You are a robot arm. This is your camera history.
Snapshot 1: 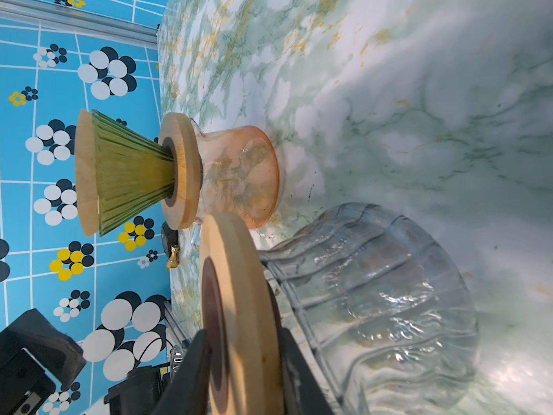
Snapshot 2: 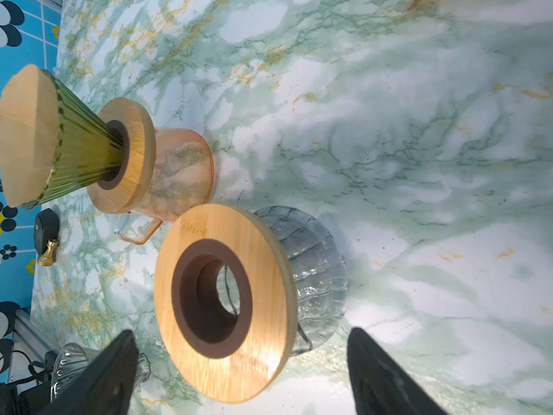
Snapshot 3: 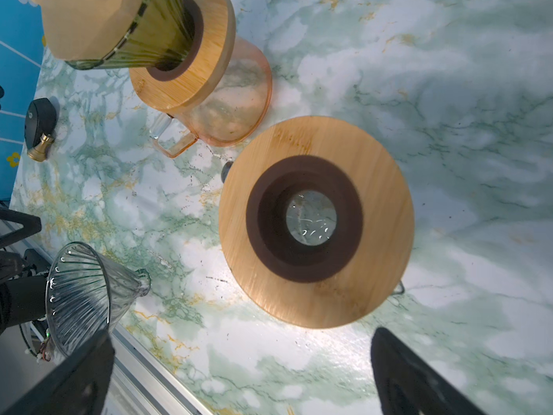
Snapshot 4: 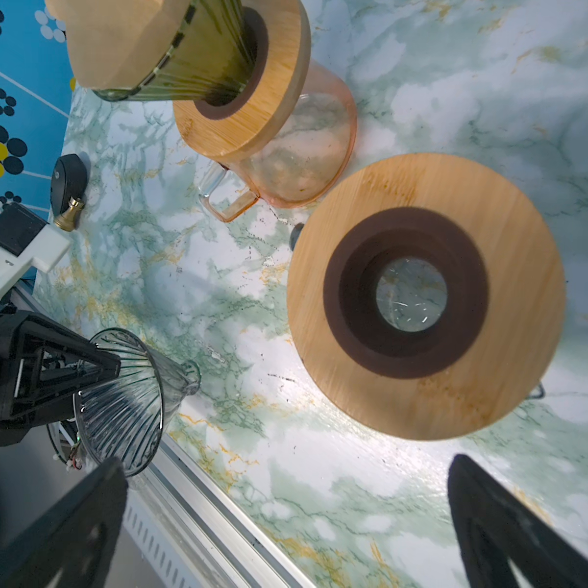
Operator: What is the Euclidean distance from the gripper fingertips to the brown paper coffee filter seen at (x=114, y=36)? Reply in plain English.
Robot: Estimated at 0.164 m.
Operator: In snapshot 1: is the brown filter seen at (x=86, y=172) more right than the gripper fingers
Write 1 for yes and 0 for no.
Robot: 0
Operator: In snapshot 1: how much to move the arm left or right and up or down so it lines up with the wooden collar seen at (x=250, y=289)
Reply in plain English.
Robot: Move 0.004 m to the right and 0.024 m up.
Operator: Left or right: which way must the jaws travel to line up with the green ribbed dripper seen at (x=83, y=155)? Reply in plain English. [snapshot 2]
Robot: I'm going with left.
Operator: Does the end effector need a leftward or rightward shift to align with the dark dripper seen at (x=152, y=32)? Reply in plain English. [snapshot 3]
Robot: From what I can see, left.
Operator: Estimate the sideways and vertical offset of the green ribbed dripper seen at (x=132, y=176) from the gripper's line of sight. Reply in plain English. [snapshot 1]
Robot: Approximately 0.079 m to the left and 0.010 m up.
